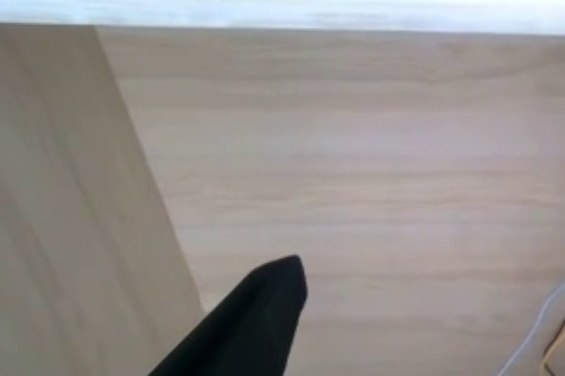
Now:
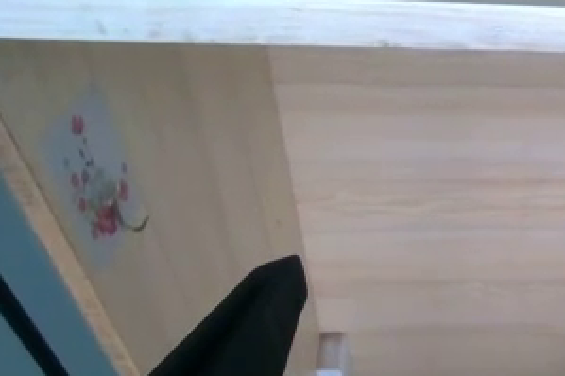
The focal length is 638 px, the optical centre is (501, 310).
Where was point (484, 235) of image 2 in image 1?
[356, 228]
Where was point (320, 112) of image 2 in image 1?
[167, 106]
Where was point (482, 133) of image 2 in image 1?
[334, 126]
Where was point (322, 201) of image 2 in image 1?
[186, 193]
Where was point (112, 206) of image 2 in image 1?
out of view
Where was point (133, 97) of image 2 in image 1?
out of view
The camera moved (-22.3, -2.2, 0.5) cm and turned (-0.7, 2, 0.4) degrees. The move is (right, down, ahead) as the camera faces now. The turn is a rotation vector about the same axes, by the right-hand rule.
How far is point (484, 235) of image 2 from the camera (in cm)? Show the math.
Same point in image 1: (356, 228)
Lens distortion: small
With the camera's turn undone = (356, 228) rotated by (0.7, -2, -0.4) degrees = (332, 220)
Parallax in x = 332 - 484 = -152 px
Pixels from centre = 332 - 501 = -169 px
Depth = (focal length * move right - pixels from centre * move ahead) / parallax = (638 * (-22.3) - (-169) * 0.5) / (-152) = (-14227.4 - (-84.5)) / (-152) = -14142.9 / (-152) = 93.0 cm
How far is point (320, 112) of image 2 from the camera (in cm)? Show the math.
Same point in image 1: (167, 106)
Lens distortion: small
With the camera's turn undone = (167, 106) rotated by (0.7, -2, -0.4) degrees = (135, 96)
Parallax in x = 135 - 320 = -185 px
Pixels from centre = 135 - 501 = -366 px
Depth = (focal length * move right - pixels from centre * move ahead) / parallax = (638 * (-22.3) - (-366) * 0.5) / (-185) = (-14227.4 - (-183)) / (-185) = -14044.4 / (-185) = 75.9 cm
